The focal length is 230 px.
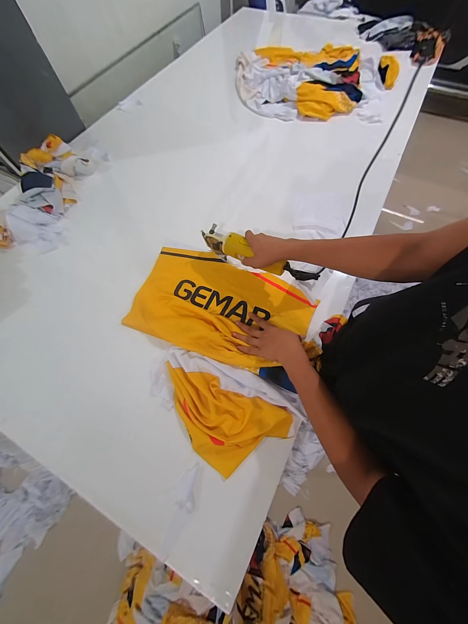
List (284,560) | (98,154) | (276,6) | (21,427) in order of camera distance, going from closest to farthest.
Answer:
(21,427)
(98,154)
(284,560)
(276,6)

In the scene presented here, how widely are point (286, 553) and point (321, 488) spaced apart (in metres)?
0.311

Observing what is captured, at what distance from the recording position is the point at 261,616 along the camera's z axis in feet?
2.814

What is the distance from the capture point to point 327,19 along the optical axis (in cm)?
144.1

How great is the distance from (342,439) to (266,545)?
3.563 feet

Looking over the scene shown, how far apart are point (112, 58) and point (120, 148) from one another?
79.4 centimetres

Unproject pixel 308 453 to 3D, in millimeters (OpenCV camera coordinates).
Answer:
(384, 728, 1172)

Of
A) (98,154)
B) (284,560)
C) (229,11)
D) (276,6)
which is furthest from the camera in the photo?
(276,6)

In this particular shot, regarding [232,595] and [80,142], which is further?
[80,142]

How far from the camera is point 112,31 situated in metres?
1.160

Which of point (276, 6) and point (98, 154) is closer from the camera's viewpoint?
point (98, 154)

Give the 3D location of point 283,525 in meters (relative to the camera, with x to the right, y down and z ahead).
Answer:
(0.235, 1.012, 1.080)

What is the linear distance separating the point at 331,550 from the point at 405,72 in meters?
2.255

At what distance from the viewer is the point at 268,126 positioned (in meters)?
0.968

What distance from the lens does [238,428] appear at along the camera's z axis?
485 millimetres

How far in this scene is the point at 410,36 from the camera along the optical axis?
3.726 ft

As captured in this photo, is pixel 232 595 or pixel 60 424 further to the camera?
pixel 60 424

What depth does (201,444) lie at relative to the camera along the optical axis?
1.536 feet

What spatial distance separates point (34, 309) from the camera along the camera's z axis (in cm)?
64.8

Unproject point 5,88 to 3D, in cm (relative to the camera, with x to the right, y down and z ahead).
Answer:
(-81.2, -79.5, 81.0)

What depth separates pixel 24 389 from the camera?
556 millimetres

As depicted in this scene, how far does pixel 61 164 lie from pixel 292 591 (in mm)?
1958

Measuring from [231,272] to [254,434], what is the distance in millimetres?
408
